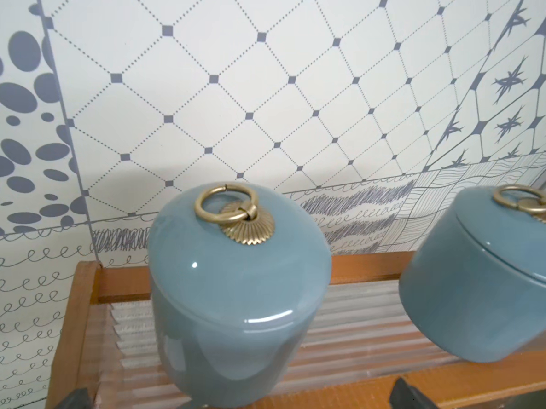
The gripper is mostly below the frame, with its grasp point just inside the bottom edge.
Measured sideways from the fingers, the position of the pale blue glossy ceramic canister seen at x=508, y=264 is 0.13 meters to the right.
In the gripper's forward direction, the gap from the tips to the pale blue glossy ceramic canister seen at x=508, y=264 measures 0.06 meters.
